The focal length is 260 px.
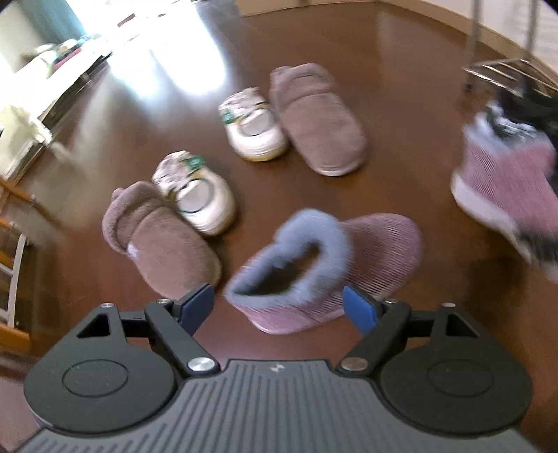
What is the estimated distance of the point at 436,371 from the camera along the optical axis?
0.051m

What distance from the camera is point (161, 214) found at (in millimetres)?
375

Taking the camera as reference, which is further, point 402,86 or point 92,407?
point 402,86

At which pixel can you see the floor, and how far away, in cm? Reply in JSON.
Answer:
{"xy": [401, 87], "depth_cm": 50.1}

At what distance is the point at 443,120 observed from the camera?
424 millimetres

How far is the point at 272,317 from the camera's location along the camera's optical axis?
0.272 meters

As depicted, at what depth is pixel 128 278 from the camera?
446 mm

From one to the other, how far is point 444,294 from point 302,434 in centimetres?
33.5

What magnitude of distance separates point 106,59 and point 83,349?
387.8cm

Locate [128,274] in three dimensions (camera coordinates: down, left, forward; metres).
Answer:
(0.090, 0.301, 0.451)

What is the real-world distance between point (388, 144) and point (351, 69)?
0.307 meters

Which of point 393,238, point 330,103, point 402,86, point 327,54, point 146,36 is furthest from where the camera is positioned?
point 146,36

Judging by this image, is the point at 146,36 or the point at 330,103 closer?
the point at 330,103

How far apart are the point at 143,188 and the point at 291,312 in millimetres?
290

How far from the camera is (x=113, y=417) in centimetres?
3.6

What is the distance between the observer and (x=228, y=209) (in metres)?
0.418

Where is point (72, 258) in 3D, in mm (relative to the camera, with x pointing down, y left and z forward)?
(81, 565, 538)

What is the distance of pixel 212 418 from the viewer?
42mm
